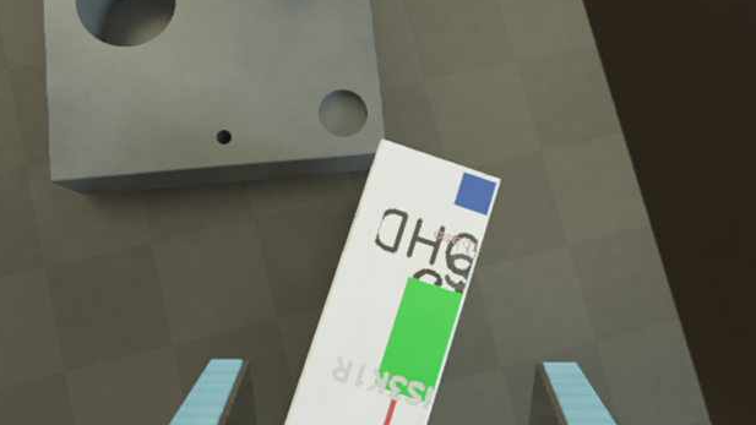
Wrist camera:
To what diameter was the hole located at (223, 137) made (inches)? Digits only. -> 0.2
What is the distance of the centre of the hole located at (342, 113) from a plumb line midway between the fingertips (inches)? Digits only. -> 3.6
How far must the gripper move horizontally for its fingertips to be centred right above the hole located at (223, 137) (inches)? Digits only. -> 3.8
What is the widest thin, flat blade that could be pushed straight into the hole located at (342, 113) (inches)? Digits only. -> 0.8
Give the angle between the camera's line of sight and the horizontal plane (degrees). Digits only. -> 81
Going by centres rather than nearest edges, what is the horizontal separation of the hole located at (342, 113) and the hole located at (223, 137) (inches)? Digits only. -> 1.9
